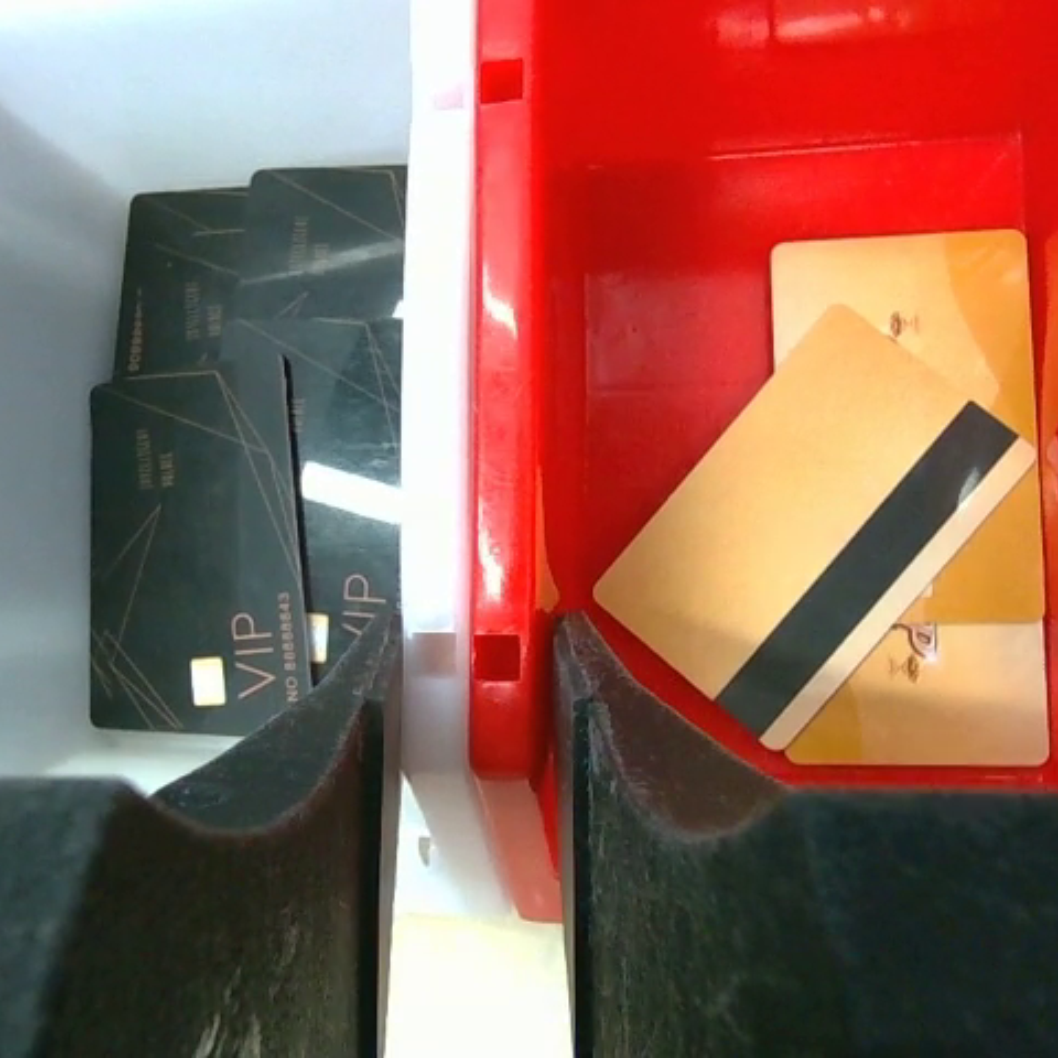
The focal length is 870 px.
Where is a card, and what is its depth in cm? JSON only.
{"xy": [858, 472], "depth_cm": 19.6}
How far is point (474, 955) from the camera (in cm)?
20.6
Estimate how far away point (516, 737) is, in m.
0.126
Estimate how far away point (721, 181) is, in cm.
21.1
